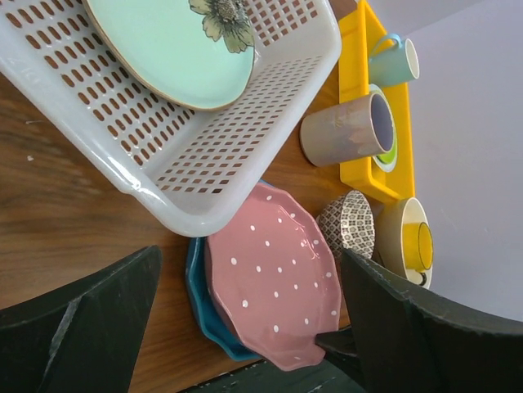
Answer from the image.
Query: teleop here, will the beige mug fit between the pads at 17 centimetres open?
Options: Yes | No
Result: Yes
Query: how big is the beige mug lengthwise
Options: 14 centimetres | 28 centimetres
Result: 14 centimetres
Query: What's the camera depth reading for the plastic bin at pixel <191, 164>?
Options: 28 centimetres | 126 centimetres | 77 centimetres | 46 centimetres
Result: 28 centimetres
